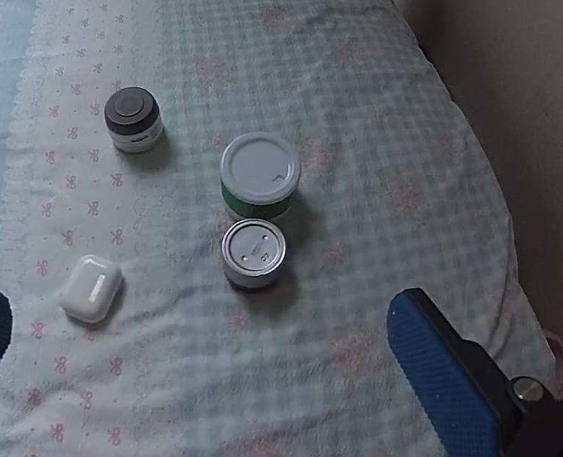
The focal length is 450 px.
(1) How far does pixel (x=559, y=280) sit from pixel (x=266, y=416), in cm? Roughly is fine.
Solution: 44 cm
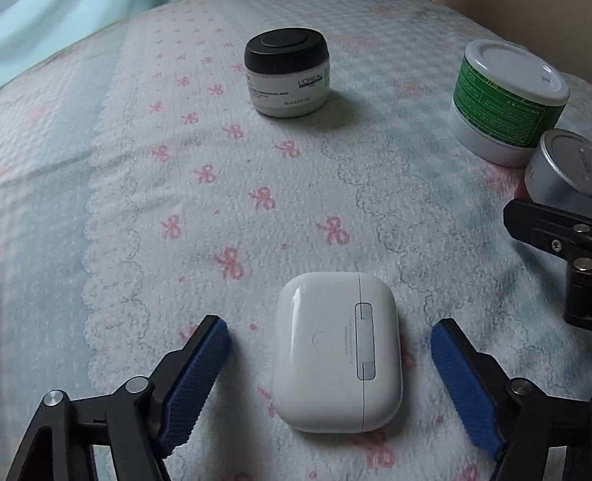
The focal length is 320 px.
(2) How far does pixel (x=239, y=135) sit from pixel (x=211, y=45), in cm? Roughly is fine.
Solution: 17 cm
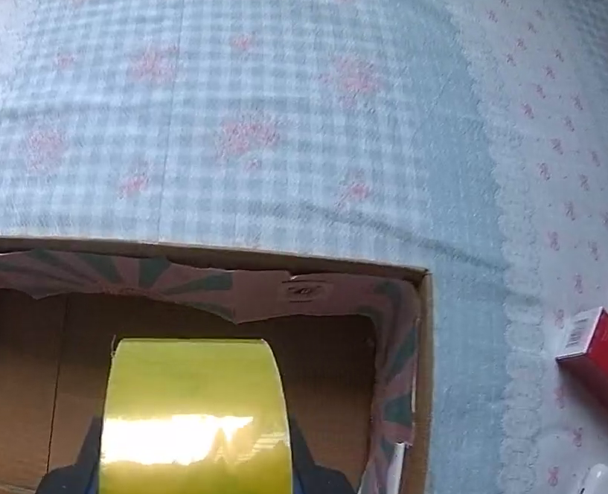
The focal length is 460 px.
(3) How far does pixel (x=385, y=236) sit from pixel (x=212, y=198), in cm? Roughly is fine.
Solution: 13 cm
